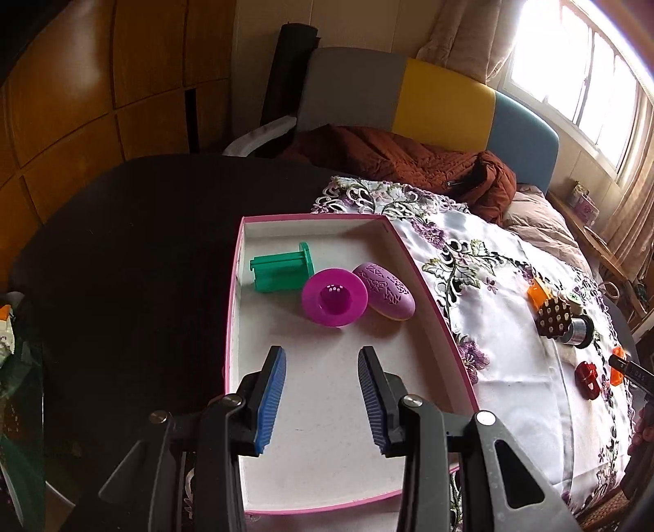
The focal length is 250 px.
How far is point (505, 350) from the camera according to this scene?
233 millimetres

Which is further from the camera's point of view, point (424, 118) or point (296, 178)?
point (424, 118)

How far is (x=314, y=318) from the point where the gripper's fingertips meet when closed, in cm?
9.9

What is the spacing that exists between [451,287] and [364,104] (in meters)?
0.825

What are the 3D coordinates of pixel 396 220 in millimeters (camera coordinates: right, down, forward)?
(115, -99, 362)

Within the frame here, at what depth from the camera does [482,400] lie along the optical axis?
19.4 centimetres

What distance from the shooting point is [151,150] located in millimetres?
715

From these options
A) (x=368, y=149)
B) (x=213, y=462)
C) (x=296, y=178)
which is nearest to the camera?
(x=213, y=462)

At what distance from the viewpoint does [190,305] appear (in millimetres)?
236

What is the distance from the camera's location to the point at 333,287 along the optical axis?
0.222 m

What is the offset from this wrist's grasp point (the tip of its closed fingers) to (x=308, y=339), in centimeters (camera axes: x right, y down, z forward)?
(-1.1, 1.4, 9.1)

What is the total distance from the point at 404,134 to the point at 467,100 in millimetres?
310

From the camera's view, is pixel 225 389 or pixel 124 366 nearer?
pixel 225 389

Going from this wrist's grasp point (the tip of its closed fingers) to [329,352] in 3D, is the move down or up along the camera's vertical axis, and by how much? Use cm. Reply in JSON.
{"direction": "down", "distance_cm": 2.4}

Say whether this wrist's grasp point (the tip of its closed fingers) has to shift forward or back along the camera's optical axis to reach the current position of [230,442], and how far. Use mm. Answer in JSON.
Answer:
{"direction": "back", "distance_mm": 71}

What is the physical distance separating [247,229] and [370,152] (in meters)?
0.517

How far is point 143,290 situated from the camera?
0.240m

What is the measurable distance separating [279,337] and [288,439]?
3.57 inches

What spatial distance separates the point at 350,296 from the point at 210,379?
143 millimetres

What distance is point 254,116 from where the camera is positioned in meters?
1.128

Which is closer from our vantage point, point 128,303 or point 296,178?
point 128,303

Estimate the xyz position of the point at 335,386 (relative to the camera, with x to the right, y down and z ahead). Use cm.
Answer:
(1.2, 8.3, 19.5)

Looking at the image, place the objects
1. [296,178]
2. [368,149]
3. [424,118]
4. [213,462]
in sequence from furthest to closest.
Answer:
[424,118] → [368,149] → [296,178] → [213,462]

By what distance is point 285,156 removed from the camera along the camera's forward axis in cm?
72.5

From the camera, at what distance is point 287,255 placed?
24.1cm

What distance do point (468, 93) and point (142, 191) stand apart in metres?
1.085

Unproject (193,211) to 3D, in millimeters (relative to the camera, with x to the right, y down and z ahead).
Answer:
(-199, -115, 344)
